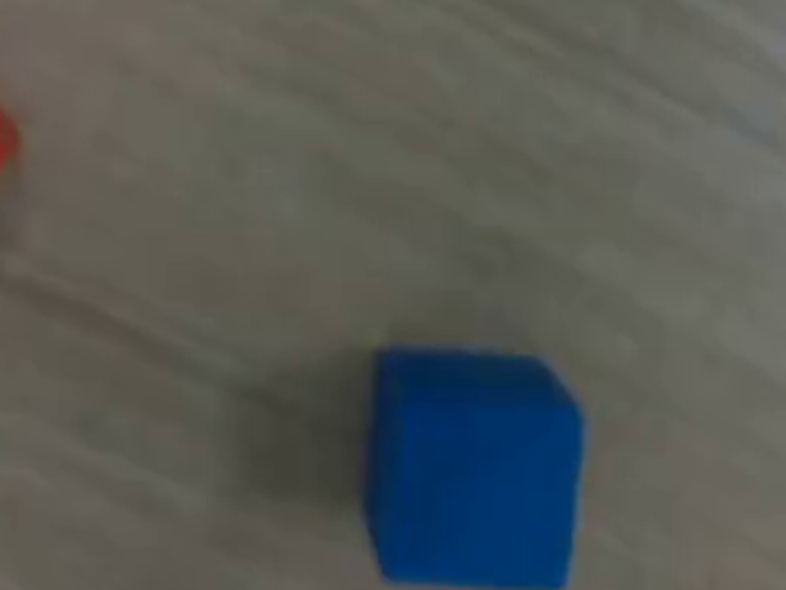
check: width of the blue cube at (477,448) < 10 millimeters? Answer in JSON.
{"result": false}
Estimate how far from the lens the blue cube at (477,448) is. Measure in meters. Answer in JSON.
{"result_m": 0.21}
